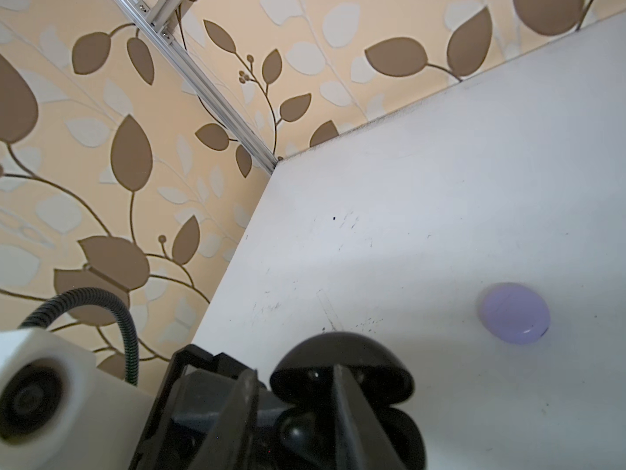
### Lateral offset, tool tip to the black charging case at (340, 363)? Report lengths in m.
0.015 m right

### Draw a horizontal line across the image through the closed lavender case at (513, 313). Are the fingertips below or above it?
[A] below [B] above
[A] below

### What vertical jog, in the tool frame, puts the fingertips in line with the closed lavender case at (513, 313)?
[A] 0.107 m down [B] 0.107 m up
[A] 0.107 m down

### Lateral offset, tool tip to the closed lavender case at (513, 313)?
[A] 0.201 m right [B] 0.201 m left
[A] 0.201 m right

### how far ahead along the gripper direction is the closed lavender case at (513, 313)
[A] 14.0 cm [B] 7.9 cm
[A] 14.0 cm

